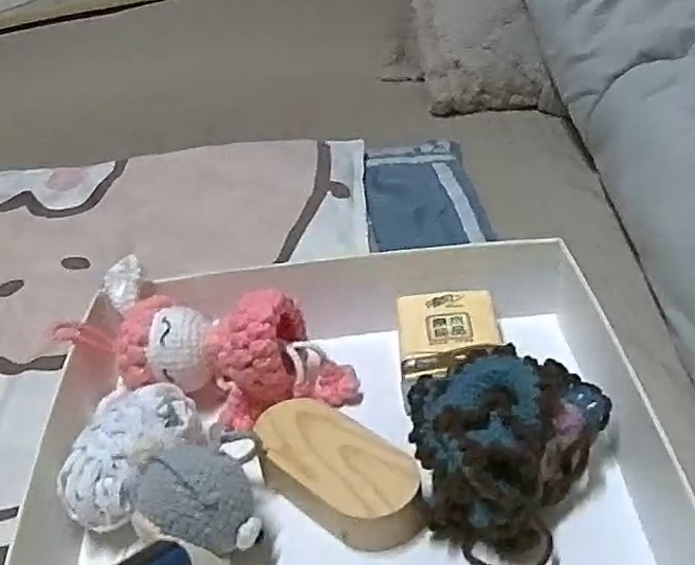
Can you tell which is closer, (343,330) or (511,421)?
(511,421)

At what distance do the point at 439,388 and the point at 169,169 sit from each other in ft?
1.161

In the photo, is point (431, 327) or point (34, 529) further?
point (431, 327)

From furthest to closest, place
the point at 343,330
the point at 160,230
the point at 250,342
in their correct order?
the point at 160,230 → the point at 343,330 → the point at 250,342

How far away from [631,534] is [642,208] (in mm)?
251

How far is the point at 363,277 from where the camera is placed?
0.429 m

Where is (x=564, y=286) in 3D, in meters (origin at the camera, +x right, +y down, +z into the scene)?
(0.117, 0.001, 0.416)

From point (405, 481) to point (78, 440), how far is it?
0.150 metres

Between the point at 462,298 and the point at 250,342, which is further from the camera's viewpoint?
the point at 462,298

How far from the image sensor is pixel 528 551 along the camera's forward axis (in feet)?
0.993

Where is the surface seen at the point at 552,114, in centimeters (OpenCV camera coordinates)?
(19.5, -16.5, 73.0)

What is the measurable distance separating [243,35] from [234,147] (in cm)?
35.9

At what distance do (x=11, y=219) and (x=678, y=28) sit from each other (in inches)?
21.11

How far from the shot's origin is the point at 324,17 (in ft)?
3.101

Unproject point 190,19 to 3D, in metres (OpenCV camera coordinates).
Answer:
(-0.210, -0.343, 0.975)

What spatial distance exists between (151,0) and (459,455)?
95.9cm

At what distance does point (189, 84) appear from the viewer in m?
0.819

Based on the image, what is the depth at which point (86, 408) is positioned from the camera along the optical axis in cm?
38.2

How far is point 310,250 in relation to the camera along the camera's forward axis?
0.498 m

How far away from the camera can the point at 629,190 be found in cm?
50.6

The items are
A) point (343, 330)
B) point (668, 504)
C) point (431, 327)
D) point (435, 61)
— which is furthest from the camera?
point (435, 61)

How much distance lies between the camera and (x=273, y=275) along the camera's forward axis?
0.426m

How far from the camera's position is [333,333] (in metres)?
0.439
